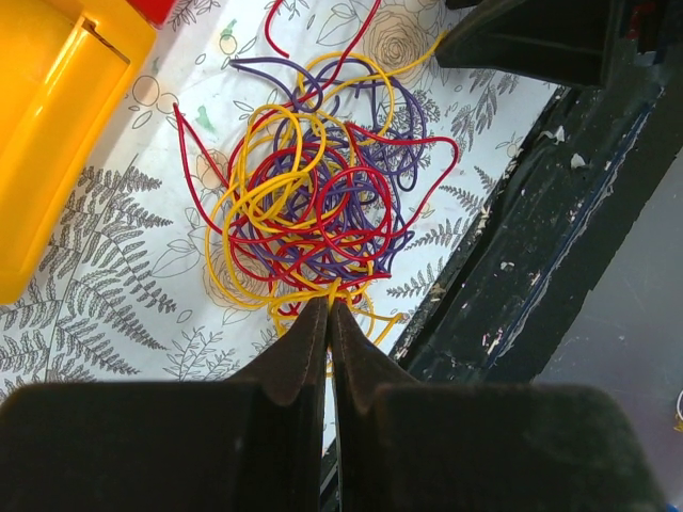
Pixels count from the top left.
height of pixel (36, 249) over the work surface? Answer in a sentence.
Relative to the work surface, the height of pixel (36, 249) is 3.2 cm.

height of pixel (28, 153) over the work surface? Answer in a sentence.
Relative to the work surface, the height of pixel (28, 153) is 4.3 cm.

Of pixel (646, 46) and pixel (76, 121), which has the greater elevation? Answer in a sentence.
Of pixel (646, 46) and pixel (76, 121), pixel (646, 46) is higher.

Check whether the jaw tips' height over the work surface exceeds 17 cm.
No.

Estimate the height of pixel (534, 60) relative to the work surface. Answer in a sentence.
Relative to the work surface, the height of pixel (534, 60) is 5.4 cm.

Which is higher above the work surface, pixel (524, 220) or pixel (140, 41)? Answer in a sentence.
Of pixel (524, 220) and pixel (140, 41), pixel (140, 41) is higher.

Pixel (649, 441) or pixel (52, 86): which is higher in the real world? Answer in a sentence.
The one that's higher is pixel (52, 86).

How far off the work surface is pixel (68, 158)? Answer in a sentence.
Measured up from the work surface, pixel (68, 158) is at 3.4 cm.

